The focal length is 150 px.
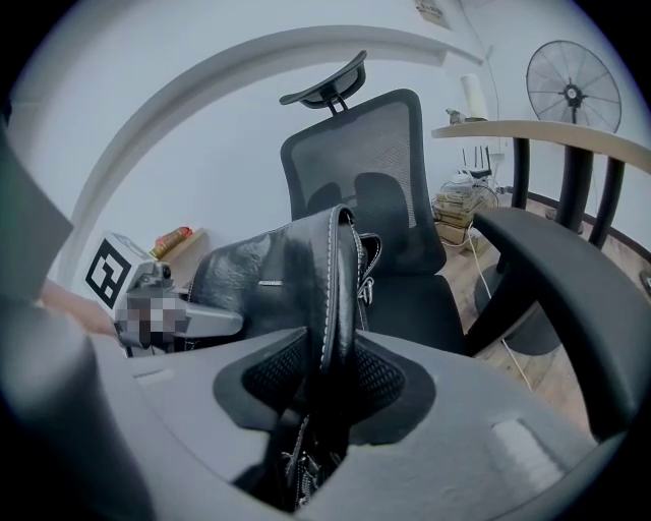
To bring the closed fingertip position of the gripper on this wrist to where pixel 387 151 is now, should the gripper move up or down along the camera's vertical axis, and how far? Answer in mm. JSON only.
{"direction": "up", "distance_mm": 347}

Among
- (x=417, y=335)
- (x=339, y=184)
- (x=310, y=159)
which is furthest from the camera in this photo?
(x=310, y=159)

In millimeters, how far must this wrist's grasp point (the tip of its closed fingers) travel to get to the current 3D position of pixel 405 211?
363

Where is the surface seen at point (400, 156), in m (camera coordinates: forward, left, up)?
(0.340, -0.196, 0.269)

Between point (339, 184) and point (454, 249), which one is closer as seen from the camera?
point (339, 184)

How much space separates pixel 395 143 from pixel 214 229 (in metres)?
0.908

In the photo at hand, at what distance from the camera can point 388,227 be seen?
389mm

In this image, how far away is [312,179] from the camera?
0.483 meters

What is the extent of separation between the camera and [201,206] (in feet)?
2.157

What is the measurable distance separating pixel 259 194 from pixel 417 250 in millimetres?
754

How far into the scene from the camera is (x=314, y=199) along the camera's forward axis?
48.1 centimetres

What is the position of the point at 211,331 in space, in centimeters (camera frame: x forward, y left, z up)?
(12.8, 11.9, -7.6)

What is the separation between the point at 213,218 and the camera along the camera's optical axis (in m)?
0.704

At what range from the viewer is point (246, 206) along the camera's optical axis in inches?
28.90

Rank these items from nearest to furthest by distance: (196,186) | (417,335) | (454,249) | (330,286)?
(330,286)
(417,335)
(196,186)
(454,249)

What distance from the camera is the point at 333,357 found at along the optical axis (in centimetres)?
8.7

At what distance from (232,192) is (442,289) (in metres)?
0.937

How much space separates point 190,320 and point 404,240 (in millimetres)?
438

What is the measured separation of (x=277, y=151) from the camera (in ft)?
2.147

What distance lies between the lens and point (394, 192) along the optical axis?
0.359 meters

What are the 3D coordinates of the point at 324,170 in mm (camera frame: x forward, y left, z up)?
(457, 4, 283)

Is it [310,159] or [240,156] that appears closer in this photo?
[310,159]

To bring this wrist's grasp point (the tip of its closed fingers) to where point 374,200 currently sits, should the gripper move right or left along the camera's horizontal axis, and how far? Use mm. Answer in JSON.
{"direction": "right", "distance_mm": 138}

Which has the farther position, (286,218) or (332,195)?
(286,218)

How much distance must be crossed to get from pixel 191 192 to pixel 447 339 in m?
1.108

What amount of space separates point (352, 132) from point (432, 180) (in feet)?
2.939

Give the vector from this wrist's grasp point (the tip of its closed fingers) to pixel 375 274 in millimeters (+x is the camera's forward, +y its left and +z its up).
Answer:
(335, -155, 4)
